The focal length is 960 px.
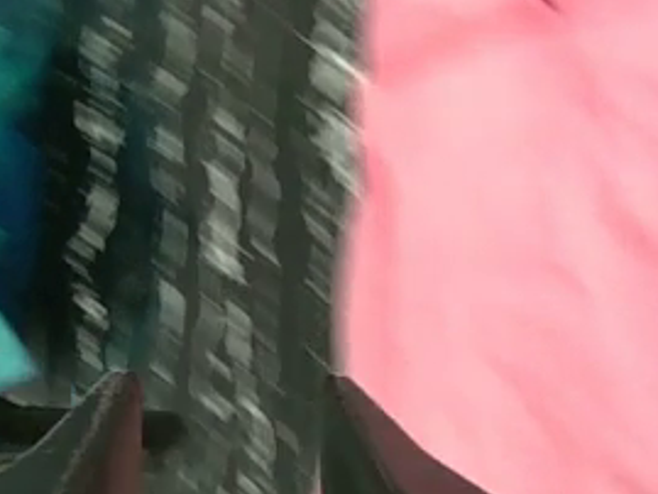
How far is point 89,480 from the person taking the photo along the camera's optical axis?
101 millimetres

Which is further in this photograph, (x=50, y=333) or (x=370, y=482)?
(x=50, y=333)

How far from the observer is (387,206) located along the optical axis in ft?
1.304

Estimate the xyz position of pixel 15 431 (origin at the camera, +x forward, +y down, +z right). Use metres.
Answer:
(0.369, 0.073, -0.124)

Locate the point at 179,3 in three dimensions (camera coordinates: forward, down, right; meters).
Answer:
(0.594, -0.151, -0.093)

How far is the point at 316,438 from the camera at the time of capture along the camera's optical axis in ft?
1.427

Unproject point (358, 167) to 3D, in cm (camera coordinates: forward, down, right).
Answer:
(41.4, -3.4, 1.2)

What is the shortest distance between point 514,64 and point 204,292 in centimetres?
24.6

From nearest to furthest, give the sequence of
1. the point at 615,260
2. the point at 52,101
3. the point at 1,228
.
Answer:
the point at 615,260, the point at 1,228, the point at 52,101

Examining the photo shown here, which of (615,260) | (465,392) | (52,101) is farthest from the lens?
(52,101)

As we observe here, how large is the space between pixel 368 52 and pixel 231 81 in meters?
0.132

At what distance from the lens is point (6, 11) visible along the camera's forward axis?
76.1cm

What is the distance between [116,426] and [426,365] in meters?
0.251

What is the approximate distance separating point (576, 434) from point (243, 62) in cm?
29.9

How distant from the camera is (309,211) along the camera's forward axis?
0.461m

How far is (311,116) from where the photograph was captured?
0.470 meters

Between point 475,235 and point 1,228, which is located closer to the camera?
point 475,235

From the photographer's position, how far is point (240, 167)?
1.684 ft

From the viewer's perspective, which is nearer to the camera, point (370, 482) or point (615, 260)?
point (370, 482)

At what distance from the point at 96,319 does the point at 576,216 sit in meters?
0.393

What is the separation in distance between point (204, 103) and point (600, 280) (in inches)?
12.05

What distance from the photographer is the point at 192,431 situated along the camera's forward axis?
51.6cm

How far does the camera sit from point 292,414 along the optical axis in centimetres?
45.1
